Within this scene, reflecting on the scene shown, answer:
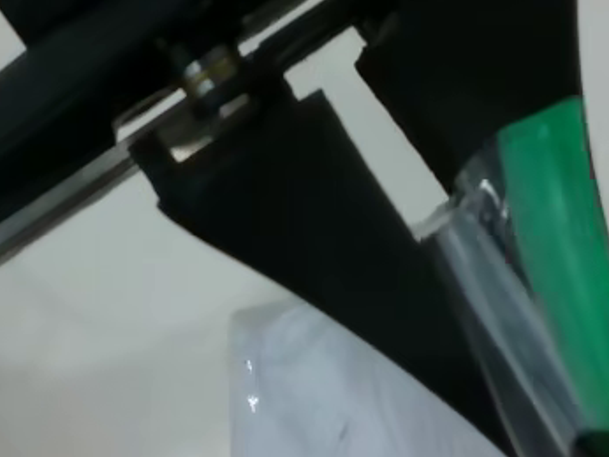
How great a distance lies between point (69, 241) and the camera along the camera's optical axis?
51.9cm

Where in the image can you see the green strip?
(571, 261)

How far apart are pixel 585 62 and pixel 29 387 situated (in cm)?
27.2

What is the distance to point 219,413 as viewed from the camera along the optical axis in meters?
0.41

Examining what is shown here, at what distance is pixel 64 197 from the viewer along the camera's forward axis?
162 millimetres

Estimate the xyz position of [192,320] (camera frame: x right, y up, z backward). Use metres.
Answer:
(-0.047, -0.039, -0.446)

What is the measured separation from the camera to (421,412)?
368mm

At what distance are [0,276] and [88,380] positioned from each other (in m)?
0.10

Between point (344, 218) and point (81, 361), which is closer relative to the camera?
point (344, 218)

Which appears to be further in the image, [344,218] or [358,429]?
[358,429]

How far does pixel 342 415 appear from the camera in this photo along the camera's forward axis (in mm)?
382

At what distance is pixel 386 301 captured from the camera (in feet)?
0.55

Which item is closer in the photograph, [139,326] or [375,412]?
[375,412]

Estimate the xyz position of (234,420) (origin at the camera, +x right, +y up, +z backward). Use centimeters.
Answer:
(-2.6, -7.3, -40.3)

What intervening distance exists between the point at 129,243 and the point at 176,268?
3.7 cm

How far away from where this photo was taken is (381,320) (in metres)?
0.17

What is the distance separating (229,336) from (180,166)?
275 mm

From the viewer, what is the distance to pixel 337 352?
401 mm
